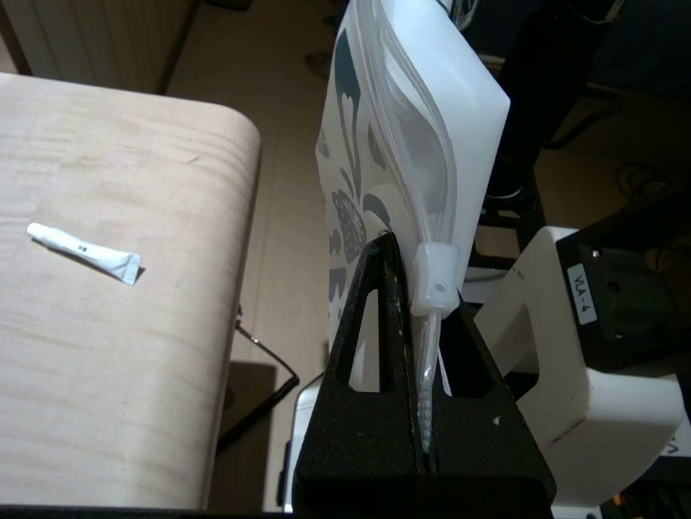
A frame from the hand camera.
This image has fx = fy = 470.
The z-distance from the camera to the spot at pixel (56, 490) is 0.228 m.
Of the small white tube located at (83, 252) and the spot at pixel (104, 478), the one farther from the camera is the small white tube located at (83, 252).
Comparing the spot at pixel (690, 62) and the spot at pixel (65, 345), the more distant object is the spot at pixel (690, 62).
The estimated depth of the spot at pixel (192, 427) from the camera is 0.266 m.
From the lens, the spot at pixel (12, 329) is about 0.269 m away.
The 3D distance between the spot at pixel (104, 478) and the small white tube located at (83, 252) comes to 0.132 m.
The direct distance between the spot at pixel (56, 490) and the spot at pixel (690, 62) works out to 1.620 m.
